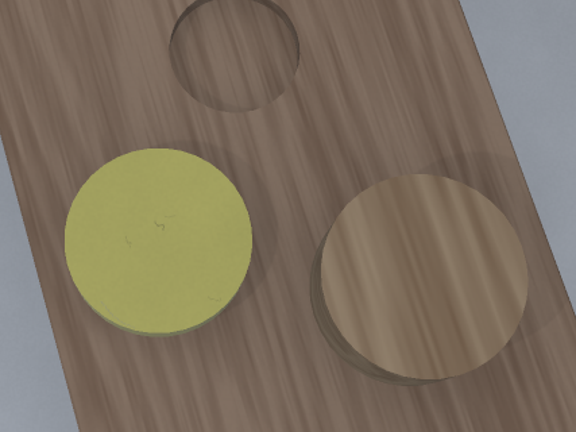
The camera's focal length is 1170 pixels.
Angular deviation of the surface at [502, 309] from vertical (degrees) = 90
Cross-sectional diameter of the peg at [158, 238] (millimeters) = 36
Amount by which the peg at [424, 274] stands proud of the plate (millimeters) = 17
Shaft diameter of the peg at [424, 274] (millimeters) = 37
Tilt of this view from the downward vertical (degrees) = 13
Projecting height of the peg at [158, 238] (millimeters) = 7
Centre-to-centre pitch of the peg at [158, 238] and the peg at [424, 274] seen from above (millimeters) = 49
